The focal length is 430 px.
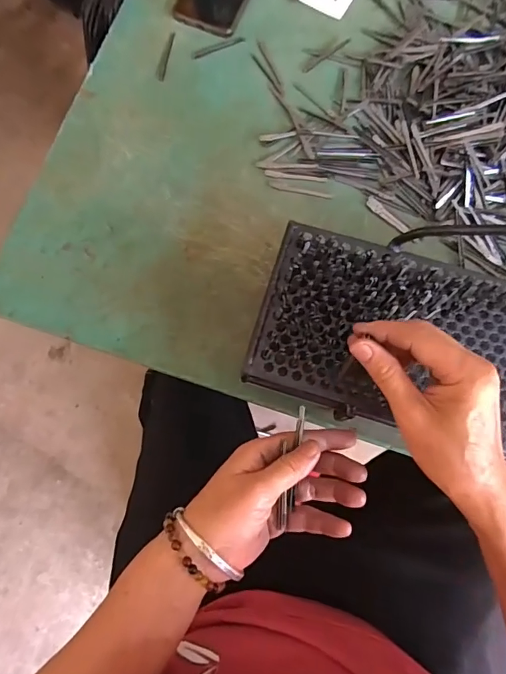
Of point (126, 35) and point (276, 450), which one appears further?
point (126, 35)

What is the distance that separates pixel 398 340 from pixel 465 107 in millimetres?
348

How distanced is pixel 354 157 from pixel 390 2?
223mm

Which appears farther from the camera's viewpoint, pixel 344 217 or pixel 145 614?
pixel 344 217

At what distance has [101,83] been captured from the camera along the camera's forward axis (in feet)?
1.597

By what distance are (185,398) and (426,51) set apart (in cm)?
50.0

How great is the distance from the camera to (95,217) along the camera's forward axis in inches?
17.84

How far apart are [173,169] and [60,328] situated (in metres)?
0.206

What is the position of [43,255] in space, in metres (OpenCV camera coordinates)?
(-0.215, -0.083, 0.443)

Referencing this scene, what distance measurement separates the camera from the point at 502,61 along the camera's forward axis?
1.615 ft

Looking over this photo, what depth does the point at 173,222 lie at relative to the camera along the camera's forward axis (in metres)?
0.453

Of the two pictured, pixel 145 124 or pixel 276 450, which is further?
pixel 145 124

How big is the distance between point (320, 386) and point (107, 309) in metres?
0.224

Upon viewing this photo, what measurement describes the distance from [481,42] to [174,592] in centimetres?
62.6

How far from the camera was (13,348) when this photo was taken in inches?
41.54

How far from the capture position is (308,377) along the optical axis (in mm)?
347

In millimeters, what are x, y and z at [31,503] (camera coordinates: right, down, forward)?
(-508, 381, 984)

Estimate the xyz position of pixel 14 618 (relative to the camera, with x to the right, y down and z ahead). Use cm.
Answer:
(-51.6, 60.8, 93.0)

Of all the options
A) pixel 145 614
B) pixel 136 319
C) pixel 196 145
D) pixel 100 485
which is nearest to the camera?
pixel 145 614

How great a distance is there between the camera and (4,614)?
932mm

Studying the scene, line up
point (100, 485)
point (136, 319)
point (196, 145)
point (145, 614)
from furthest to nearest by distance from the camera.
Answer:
point (100, 485) > point (196, 145) > point (136, 319) > point (145, 614)

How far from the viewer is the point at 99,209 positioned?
455 mm

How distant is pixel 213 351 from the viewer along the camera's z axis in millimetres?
418
